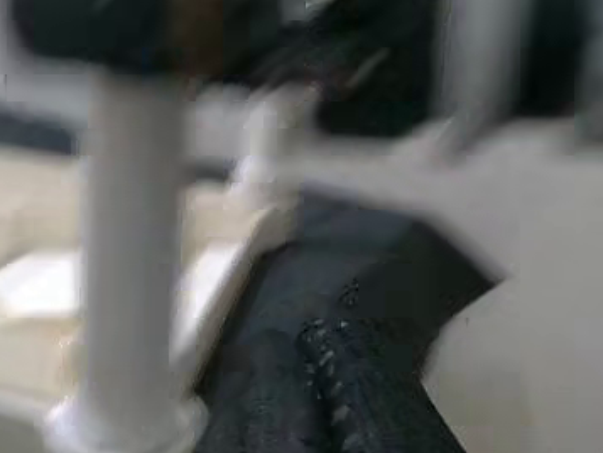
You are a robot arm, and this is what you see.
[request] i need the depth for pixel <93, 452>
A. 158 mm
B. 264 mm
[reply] B
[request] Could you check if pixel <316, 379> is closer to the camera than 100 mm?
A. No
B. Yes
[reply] B
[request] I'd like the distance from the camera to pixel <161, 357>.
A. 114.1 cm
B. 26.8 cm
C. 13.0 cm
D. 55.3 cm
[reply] B
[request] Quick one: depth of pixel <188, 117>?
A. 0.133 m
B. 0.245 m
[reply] B
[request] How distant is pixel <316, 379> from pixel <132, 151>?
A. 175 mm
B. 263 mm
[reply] A
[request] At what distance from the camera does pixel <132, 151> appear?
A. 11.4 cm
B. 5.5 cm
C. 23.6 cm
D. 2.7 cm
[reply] C
